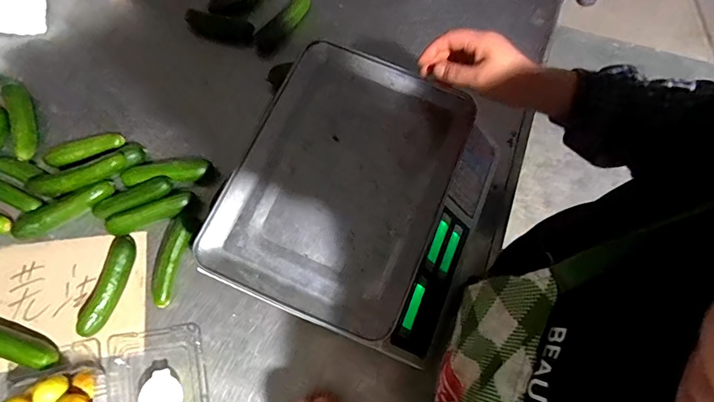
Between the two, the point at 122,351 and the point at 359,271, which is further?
the point at 122,351

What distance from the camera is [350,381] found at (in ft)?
1.770

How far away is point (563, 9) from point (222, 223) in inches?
66.58

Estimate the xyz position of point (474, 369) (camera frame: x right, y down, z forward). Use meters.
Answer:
(0.096, 0.137, 0.345)

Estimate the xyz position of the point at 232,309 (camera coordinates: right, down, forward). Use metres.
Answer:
(-0.167, 0.145, 0.568)

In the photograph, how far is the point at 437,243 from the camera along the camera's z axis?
1.757 ft

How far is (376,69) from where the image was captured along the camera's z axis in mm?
554

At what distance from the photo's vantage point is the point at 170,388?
0.520 metres

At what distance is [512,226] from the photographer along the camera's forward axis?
1374 mm

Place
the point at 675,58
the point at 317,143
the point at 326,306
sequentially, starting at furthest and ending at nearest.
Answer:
the point at 675,58, the point at 317,143, the point at 326,306

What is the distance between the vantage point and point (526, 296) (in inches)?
11.99

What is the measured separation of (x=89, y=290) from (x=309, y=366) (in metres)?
0.316

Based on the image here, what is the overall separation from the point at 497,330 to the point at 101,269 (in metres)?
0.525

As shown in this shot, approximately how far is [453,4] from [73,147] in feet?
2.092

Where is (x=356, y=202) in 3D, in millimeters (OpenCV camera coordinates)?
(-1, 2, 507)

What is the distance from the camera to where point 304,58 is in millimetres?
556

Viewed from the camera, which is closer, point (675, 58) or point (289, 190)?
point (289, 190)

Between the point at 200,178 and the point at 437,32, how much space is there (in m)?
0.457

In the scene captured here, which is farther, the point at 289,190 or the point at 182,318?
the point at 182,318

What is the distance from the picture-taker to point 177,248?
0.570 m

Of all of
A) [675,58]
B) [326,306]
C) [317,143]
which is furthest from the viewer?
[675,58]

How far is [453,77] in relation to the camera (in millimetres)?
464

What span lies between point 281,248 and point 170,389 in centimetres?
22.8
